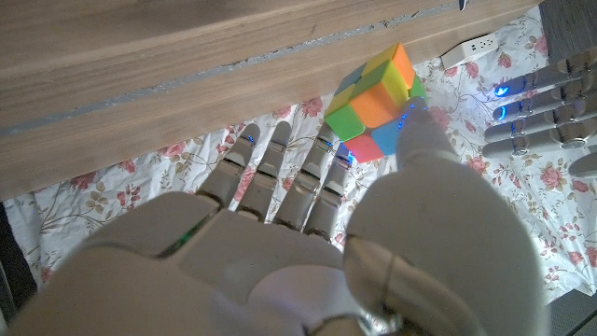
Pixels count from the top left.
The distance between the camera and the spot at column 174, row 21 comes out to 18.7 cm.
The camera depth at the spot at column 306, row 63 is 36.0 cm.
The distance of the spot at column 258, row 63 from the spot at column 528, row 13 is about 97.3 cm.
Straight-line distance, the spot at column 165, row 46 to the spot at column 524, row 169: 95.6 cm.
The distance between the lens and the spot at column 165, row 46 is 21.0 cm.
